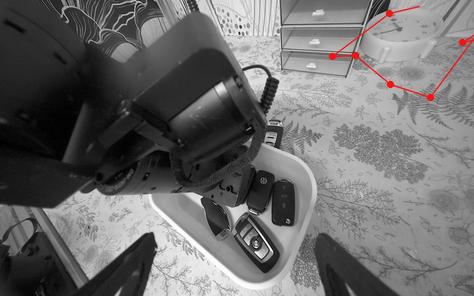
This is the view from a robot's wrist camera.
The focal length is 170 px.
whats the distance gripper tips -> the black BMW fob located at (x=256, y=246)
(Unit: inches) 6.4 inches
